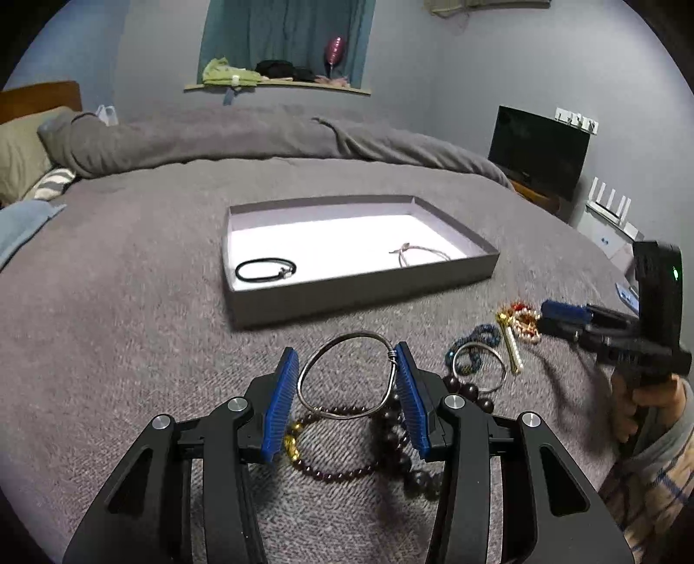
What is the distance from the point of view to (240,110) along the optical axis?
96.5 centimetres

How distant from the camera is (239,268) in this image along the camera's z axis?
0.255 metres

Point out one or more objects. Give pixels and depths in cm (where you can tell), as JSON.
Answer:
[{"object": "silver wire bangle", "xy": [347, 377]}, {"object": "grey blanket", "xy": [130, 347], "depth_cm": 15.6}, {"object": "pale string bracelet", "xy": [417, 254]}, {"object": "black cord bracelet", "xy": [266, 269]}]

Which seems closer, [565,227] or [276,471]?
[276,471]

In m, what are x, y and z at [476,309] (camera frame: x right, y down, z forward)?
(0.127, 0.023, 0.240)

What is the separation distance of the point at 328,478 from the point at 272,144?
788mm

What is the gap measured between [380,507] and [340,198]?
358 mm

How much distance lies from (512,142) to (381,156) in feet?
4.067

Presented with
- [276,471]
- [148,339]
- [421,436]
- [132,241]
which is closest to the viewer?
[421,436]

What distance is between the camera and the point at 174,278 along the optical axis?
0.758ft

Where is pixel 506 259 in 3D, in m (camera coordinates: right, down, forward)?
(0.234, -0.041, 0.342)

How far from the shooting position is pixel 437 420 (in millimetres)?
72

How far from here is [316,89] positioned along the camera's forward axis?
1827mm

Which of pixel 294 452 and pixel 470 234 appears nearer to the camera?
pixel 294 452

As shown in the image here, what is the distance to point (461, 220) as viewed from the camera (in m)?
0.445

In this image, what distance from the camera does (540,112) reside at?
1.133m

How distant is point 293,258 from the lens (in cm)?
28.5

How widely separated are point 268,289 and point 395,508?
0.160 metres
